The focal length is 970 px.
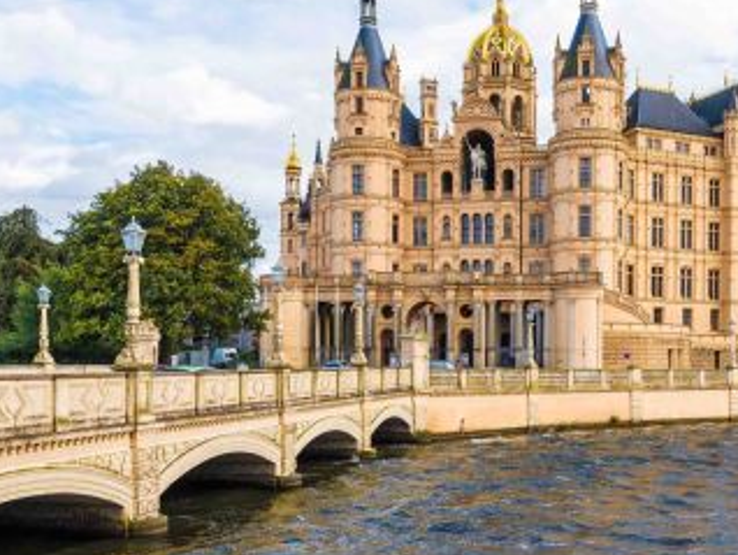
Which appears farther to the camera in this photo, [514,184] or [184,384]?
[514,184]

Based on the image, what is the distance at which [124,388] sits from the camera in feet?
64.8

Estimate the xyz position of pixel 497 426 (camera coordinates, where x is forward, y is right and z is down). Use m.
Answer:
(44.13, 5.94, 6.80)

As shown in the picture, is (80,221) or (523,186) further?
(523,186)

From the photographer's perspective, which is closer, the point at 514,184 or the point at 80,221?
the point at 80,221

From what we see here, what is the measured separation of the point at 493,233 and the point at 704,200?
713 inches

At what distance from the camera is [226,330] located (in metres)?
54.6

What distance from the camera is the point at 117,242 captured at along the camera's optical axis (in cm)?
5224

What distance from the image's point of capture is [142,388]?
20.1 metres

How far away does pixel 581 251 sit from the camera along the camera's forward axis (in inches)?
2647

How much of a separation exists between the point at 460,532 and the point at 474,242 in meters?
52.5

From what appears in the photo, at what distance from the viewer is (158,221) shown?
5200 centimetres

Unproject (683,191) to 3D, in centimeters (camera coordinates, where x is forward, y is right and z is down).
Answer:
(7589, 2549, -703)

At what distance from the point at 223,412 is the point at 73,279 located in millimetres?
31616

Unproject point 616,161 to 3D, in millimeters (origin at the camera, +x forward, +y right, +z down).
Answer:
(68341, 17828, -8416)

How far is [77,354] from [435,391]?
26521 mm

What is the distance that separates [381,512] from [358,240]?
4824cm

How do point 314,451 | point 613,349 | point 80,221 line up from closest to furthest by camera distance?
1. point 314,451
2. point 80,221
3. point 613,349

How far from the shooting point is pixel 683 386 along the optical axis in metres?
50.1

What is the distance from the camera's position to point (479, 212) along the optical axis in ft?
242

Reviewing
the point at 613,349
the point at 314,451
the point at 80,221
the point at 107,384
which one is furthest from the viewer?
the point at 613,349

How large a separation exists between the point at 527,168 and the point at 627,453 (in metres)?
38.8

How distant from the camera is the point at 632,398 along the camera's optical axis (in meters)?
48.3
